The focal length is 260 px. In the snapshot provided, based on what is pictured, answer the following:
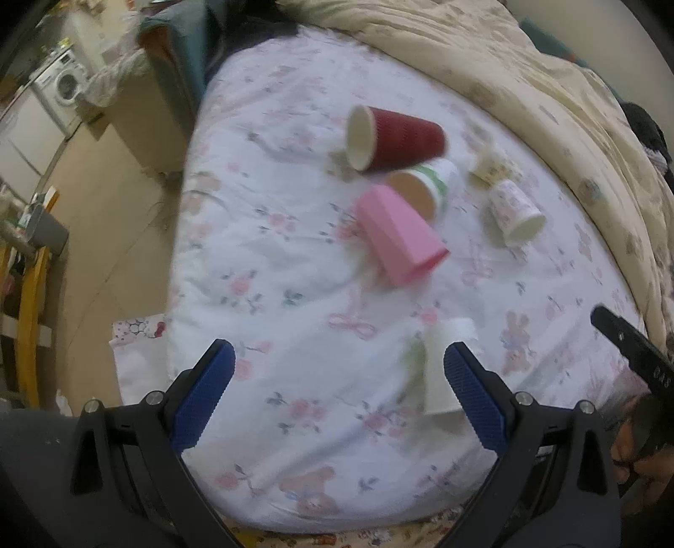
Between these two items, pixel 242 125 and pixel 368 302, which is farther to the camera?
pixel 242 125

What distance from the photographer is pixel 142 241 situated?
77.9 centimetres

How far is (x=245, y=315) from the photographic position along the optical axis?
9.36 inches

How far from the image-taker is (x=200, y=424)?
72 millimetres

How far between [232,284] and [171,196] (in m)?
0.866

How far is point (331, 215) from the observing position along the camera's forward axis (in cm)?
29.2

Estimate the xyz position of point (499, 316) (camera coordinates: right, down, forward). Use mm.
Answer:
(191, 54, 262)

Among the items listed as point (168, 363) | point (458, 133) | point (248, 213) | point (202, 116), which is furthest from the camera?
point (458, 133)

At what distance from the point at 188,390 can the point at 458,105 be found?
57.2 centimetres

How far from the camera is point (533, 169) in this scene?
34.3 cm

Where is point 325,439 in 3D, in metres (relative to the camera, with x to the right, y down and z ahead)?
(-0.012, 0.152, 0.198)

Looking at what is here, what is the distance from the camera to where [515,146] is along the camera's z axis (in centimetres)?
36.3

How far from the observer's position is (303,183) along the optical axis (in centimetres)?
30.6

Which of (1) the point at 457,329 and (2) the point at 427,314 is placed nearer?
(1) the point at 457,329

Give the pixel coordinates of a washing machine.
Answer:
[63,84]

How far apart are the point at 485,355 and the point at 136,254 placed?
3.508 feet

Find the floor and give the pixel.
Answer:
[105,202]

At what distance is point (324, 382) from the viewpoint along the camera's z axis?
0.727ft

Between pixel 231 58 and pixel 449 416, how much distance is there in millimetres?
721
